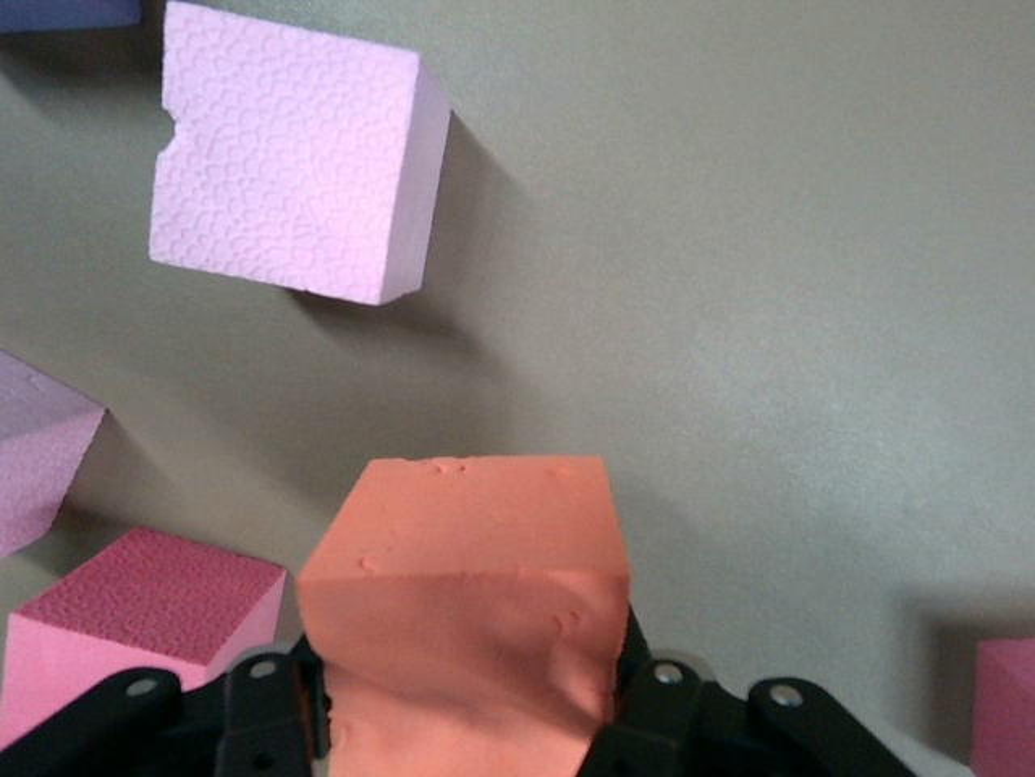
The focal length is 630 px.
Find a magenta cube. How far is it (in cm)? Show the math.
Location: (296, 177)
Endpoints: (266, 282), (316, 33)
Size in the image = sqrt((316 - 266)**2 + (282 - 33)**2) = 254 px
True size ~ 5.9 cm
Distance = focal length * true size / size in the image = 630 * 5.9 / 254 = 14.6 cm
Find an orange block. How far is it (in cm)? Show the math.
Location: (464, 581)
Endpoints: (303, 616), (626, 616)
Size in the image = 626 - 303 = 323 px
True size ~ 5.7 cm
Distance = focal length * true size / size in the image = 630 * 5.7 / 323 = 11.1 cm
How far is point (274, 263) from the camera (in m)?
0.16
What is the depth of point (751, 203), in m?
0.21
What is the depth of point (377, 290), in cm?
15.7
